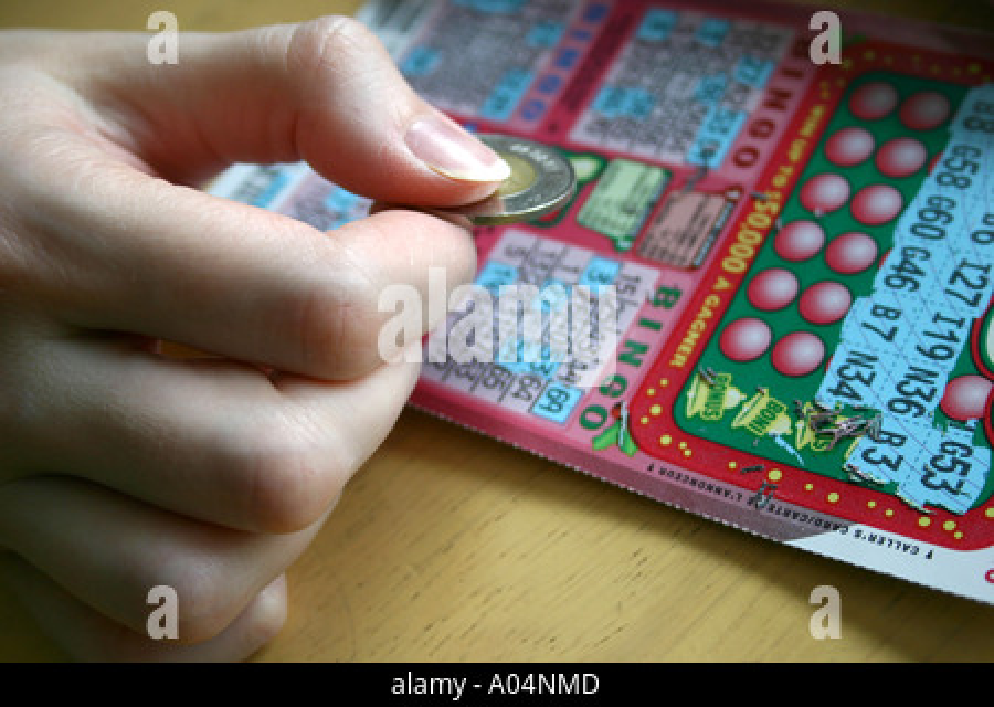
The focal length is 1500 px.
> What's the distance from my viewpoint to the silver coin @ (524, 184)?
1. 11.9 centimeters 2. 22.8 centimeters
2. 22.8 centimeters
